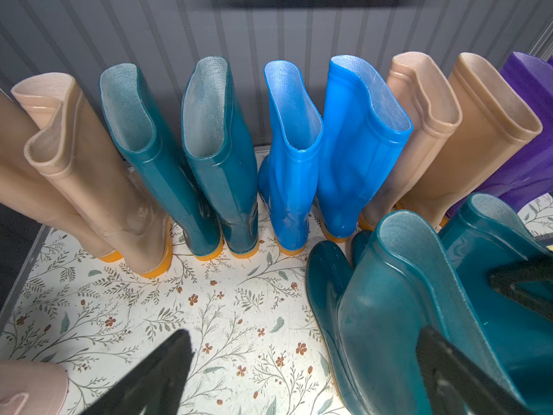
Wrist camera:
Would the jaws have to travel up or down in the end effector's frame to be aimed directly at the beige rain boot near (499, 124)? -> Shift up.
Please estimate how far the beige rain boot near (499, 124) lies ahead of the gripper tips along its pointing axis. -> 220 mm more.
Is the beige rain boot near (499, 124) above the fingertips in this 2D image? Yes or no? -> Yes.
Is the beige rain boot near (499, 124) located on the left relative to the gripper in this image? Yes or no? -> No
